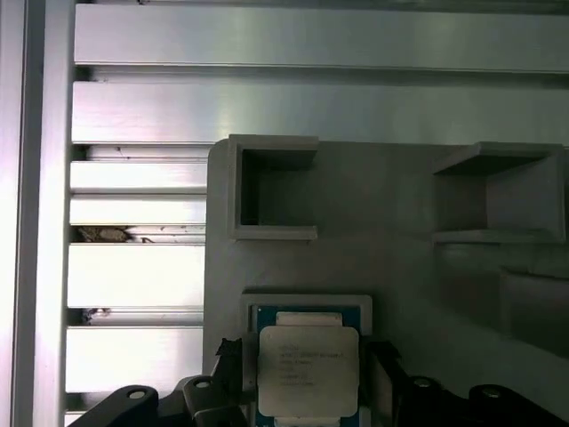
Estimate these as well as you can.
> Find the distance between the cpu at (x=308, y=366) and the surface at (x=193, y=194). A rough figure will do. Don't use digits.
ten centimetres
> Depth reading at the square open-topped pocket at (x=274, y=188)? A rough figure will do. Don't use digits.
seventeen centimetres
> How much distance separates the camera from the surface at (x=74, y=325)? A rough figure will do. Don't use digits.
seventeen centimetres
